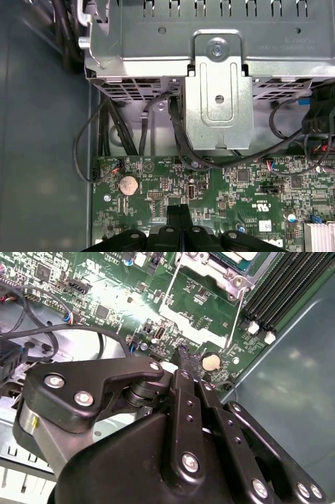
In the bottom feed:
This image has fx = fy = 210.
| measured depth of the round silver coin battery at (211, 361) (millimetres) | 223 |
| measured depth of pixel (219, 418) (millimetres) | 95 |
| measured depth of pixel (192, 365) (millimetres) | 149 |
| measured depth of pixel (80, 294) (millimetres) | 193 |
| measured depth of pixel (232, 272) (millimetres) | 174 |
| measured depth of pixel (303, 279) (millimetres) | 179 |
